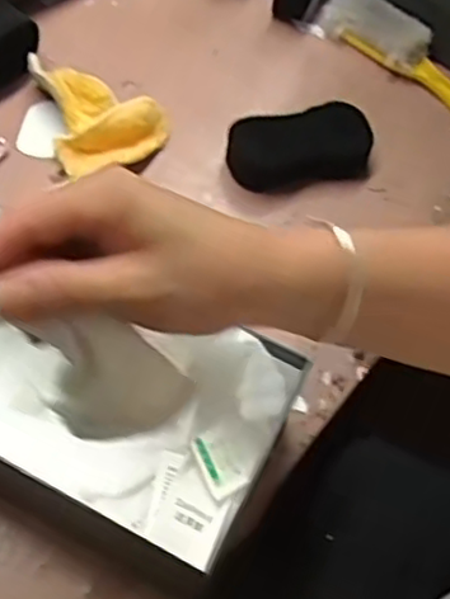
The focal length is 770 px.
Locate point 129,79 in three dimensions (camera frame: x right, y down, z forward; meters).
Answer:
(-0.093, -0.208, 0.729)

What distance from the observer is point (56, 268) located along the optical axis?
11.74 inches

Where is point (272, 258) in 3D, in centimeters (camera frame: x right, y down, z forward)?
(1.8, -1.7, 32.1)

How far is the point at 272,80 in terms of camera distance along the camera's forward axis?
2.510ft

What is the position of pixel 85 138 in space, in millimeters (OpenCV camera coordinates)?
(-120, -136, 648)

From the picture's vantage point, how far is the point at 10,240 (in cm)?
29.6

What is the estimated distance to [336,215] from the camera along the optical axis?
2.227 ft

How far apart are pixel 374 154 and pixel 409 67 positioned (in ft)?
0.396

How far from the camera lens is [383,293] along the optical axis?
34.0cm

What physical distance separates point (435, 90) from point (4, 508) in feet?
1.816

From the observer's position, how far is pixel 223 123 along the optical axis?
0.718m

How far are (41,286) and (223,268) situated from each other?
0.072m

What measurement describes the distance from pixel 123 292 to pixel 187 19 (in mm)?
541

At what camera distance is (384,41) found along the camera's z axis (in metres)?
0.762

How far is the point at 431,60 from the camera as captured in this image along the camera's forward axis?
2.519 ft

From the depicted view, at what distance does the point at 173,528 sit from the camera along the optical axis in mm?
503

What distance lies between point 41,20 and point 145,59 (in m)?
0.111
